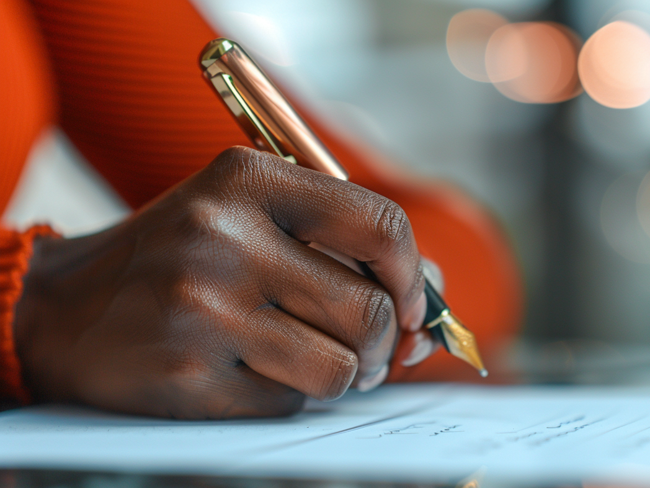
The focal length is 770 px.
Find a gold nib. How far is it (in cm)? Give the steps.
Pixel: (461, 342)
Edges: (443, 312), (484, 376)
Apparent size = √((484 − 443)² + (376 − 312)²) = 76 px
Real size ≈ 2.4 cm
Distance = focal length × real size ÷ apparent size = 770 × 2.4 ÷ 76 = 24.3 cm
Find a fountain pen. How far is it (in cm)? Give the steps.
Pixel: (307, 153)
Edges: (209, 43), (484, 375)
Apparent size = √((484 − 209)² + (375 − 43)²) = 431 px
Real size ≈ 13.0 cm
Distance = focal length × real size ÷ apparent size = 770 × 13.0 ÷ 431 = 23.2 cm
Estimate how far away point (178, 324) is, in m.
0.211
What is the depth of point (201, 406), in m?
0.218
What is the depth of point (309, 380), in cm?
21.1
